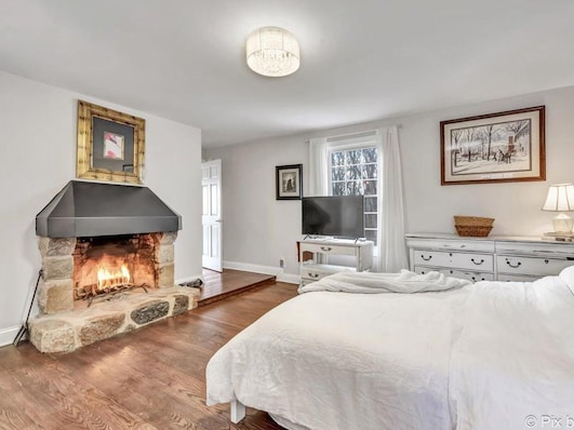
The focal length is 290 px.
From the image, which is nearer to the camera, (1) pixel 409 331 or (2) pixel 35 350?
(1) pixel 409 331

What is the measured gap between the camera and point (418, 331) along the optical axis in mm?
1337

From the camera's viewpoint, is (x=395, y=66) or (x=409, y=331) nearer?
(x=409, y=331)

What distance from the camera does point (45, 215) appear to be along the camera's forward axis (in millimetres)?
2856

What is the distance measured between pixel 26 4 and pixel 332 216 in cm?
340

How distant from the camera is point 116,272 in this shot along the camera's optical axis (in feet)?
12.3

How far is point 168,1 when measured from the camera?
178cm

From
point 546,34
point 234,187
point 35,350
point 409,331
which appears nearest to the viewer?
point 409,331

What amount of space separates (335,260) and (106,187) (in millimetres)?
3088

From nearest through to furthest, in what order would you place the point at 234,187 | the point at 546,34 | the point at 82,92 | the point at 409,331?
the point at 409,331
the point at 546,34
the point at 82,92
the point at 234,187

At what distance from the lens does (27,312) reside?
9.64ft

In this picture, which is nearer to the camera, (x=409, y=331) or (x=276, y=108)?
(x=409, y=331)

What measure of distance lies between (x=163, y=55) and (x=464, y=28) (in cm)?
224

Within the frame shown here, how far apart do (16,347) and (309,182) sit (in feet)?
12.0

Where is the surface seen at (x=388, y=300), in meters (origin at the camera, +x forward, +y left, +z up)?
(1.80, -0.64, -0.53)

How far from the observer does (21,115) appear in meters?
2.89

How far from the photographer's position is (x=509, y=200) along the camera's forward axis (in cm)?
315

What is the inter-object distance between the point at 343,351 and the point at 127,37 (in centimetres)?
248

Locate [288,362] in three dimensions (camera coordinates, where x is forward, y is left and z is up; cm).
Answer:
(141, -1, -70)

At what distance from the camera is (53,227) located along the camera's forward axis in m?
2.81

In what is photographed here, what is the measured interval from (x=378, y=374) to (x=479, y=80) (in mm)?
2874

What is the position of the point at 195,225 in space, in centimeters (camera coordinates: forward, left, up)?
(450, 135, -15)

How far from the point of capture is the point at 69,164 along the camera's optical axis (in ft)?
10.5
